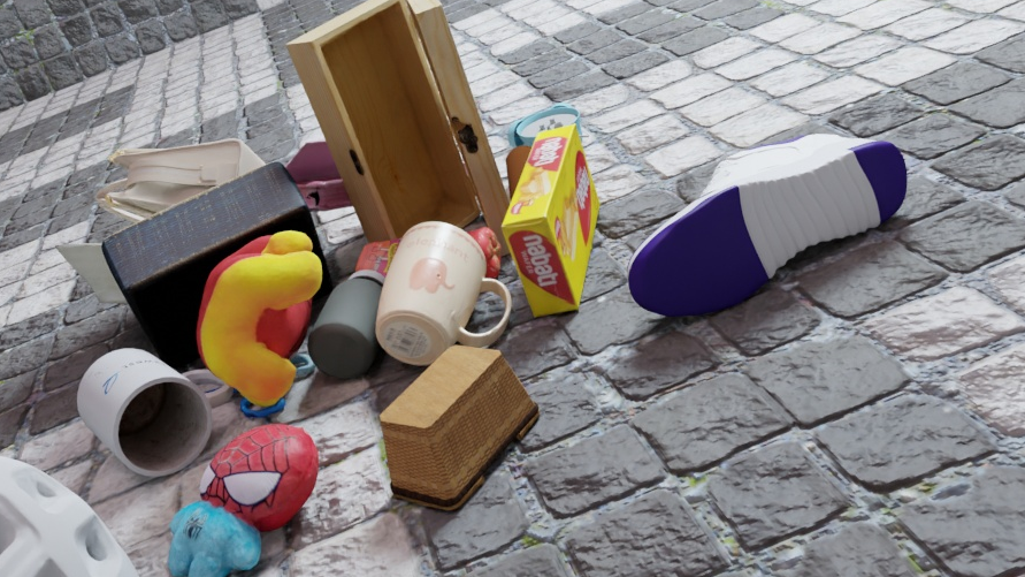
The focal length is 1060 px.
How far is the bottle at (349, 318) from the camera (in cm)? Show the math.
Opposite edges: (351, 274), (347, 380)
True span ≈ 9.3 cm
Span in pixels = √((351 − 347)² + (380 − 274)²) = 106 px
Distance = focal length × true span / span in pixels = 1060 × 9.3 / 106 = 93.0 cm
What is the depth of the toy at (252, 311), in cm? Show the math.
Opposite edges: (294, 231), (243, 410)
True span ≈ 15.7 cm
Span in pixels = √((294 − 243)² + (410 − 231)²) = 186 px
Distance = focal length × true span / span in pixels = 1060 × 15.7 / 186 = 89.5 cm
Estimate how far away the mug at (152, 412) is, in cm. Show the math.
Opposite edges: (93, 362), (195, 459)
True span ≈ 12.0 cm
Span in pixels = √((195 − 93)² + (459 − 362)²) = 141 px
Distance = focal length × true span / span in pixels = 1060 × 12.0 / 141 = 90.2 cm
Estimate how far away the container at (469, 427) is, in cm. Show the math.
Opposite edges: (392, 490), (512, 369)
True span ≈ 11.9 cm
Span in pixels = √((512 − 392)² + (490 − 369)²) = 170 px
Distance = focal length × true span / span in pixels = 1060 × 11.9 / 170 = 74.2 cm
